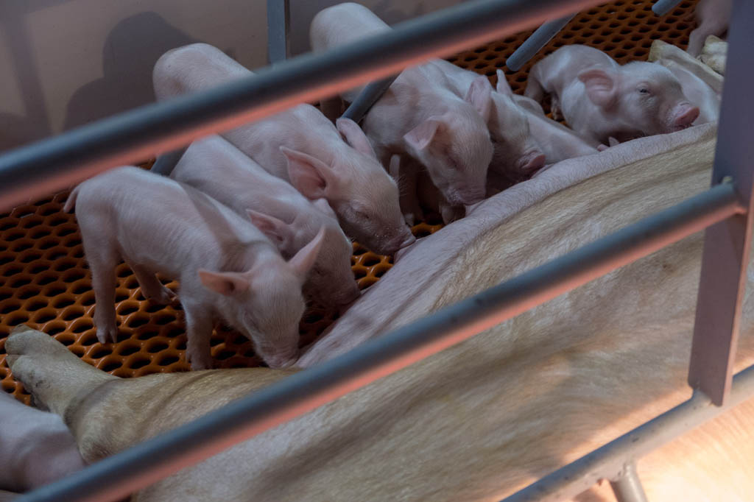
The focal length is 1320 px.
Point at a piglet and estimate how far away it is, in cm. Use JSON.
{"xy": [302, 150], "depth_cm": 129.7}
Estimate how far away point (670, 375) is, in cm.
89.3
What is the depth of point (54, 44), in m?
1.48
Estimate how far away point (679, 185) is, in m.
1.07
